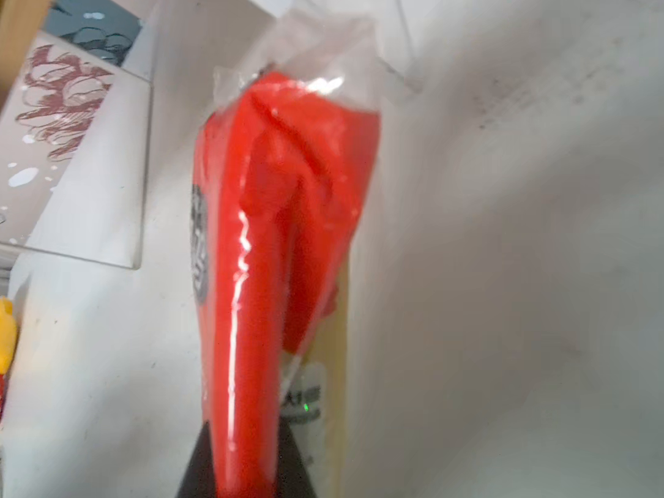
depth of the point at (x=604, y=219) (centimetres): 15
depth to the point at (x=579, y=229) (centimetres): 15
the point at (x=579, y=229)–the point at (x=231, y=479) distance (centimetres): 13
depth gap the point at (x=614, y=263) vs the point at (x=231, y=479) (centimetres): 8
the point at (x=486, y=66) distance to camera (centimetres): 18
